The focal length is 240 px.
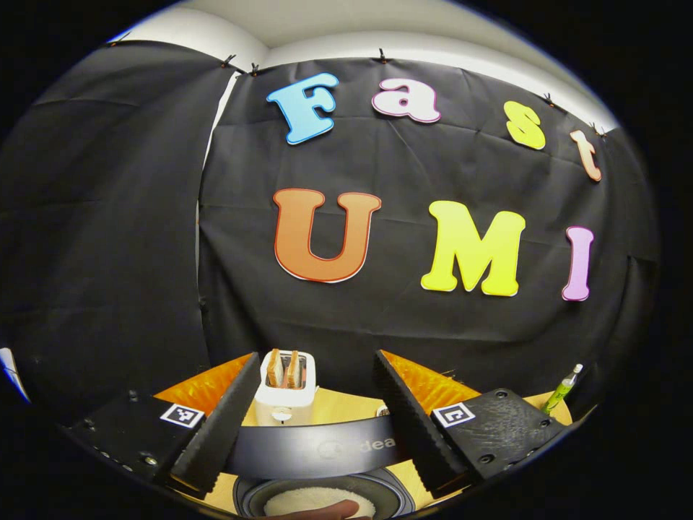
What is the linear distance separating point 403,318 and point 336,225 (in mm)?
369

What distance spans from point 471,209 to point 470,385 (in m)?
0.693

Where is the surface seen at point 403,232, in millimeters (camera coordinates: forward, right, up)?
(648, 167, 88)

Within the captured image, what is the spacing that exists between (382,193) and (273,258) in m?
0.389

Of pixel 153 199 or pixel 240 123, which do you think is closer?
pixel 153 199

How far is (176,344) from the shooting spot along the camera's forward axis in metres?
0.591

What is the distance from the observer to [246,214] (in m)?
0.655

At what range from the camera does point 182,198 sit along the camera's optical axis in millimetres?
574

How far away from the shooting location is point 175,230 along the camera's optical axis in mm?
574

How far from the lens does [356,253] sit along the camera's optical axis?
656 mm

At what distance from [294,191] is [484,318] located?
74.8 centimetres

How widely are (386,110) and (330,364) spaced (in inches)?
37.74

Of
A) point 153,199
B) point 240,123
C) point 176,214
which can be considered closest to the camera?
point 153,199

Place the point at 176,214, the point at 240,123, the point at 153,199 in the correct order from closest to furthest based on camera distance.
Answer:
the point at 153,199, the point at 176,214, the point at 240,123

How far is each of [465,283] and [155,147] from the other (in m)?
1.074

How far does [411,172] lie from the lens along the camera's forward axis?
0.632 metres

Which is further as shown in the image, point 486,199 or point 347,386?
point 347,386

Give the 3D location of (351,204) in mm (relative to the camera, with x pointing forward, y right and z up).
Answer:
(653, 16, 182)

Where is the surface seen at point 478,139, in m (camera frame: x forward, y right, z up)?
(0.566, 0.450, 0.445)

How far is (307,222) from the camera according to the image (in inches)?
25.90

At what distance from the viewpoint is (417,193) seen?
0.638 meters

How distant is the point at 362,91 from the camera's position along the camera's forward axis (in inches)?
23.58
